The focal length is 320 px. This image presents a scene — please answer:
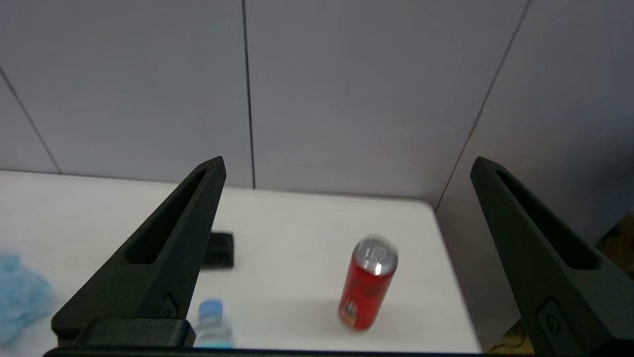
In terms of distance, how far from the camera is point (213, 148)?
0.582m

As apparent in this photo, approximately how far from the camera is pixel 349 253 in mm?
537
